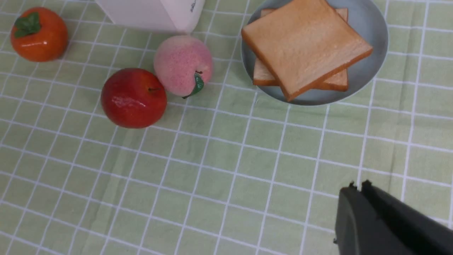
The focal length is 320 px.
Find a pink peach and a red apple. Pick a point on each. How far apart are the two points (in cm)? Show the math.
Pink peach: pixel (183, 57), depth ≈ 39.8 cm
Red apple: pixel (132, 94), depth ≈ 40.2 cm
Offset across the image ≈ 7.8 cm
Depth offset = 40.2 - 39.8 = 0.4 cm
Straight-line distance = √(offset across the image² + depth offset²) = √(7.8² + 0.4²) = 7.8 cm
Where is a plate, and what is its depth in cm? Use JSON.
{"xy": [365, 20], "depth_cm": 42.6}
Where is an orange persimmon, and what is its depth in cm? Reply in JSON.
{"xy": [40, 29], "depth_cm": 49.6}
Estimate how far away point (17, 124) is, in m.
0.53
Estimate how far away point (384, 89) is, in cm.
39.9
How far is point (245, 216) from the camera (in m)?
0.39
